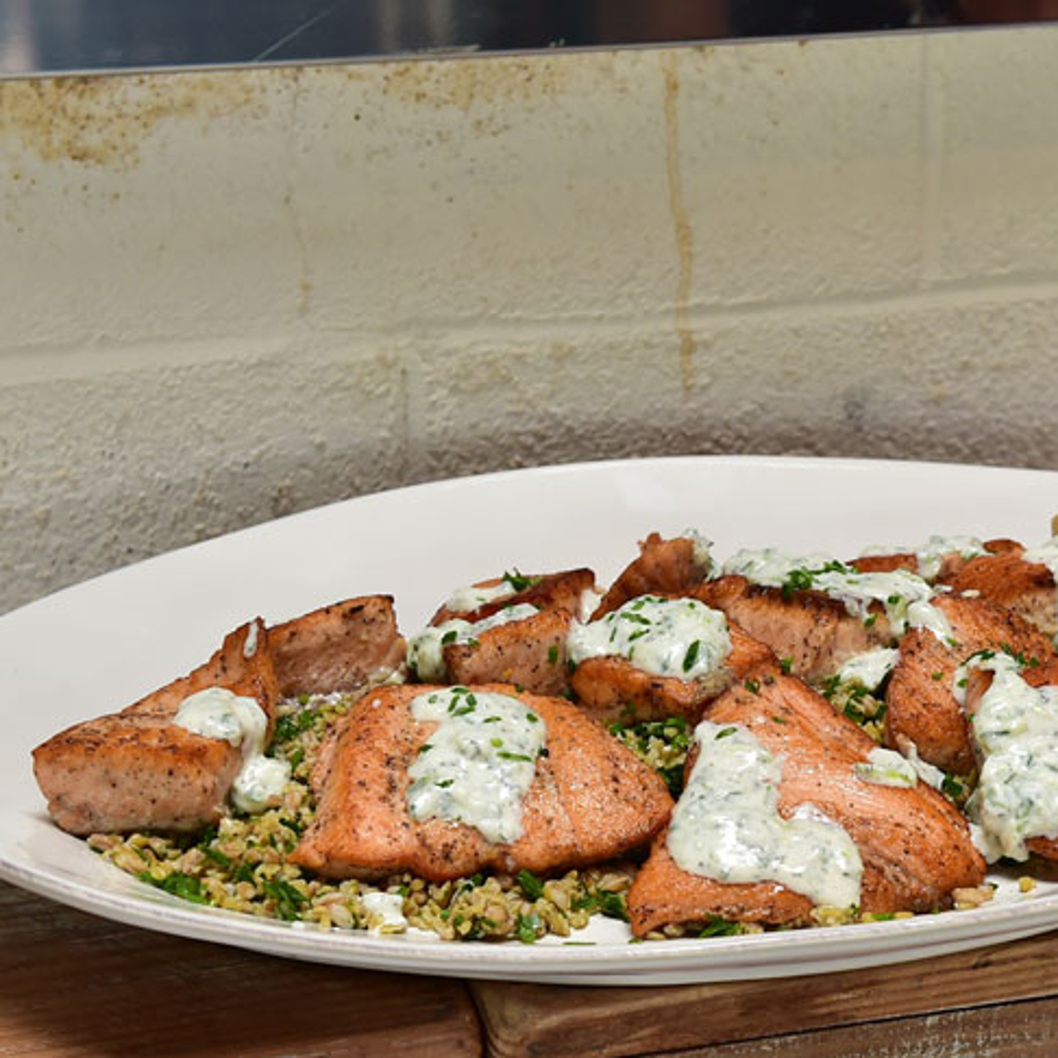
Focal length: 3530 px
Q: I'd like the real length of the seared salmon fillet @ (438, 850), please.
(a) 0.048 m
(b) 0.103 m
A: (b) 0.103 m
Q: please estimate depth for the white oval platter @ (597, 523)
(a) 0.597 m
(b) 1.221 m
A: (b) 1.221 m
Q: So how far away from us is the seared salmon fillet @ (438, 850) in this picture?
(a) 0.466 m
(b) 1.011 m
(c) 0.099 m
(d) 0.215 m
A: (b) 1.011 m
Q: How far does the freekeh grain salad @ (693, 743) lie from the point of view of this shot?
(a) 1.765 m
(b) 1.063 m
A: (b) 1.063 m
